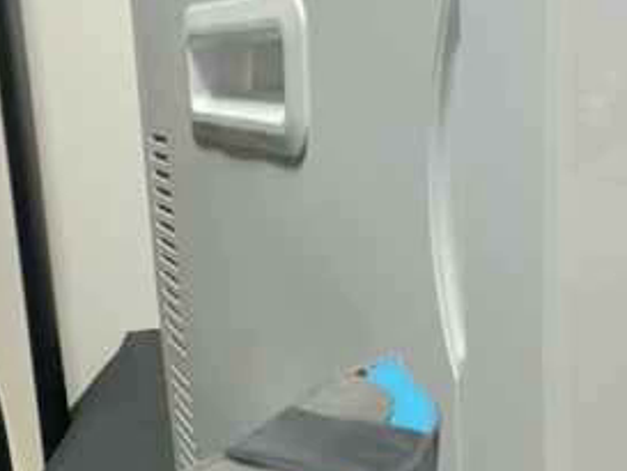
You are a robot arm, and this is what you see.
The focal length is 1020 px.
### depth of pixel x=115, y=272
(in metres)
1.171 metres

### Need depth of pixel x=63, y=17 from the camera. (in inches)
44.7 inches

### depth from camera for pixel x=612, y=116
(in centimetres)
20.1 centimetres

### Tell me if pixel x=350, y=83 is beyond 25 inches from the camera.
No

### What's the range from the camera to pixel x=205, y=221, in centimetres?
43.4 centimetres

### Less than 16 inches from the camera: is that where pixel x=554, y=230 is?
Yes

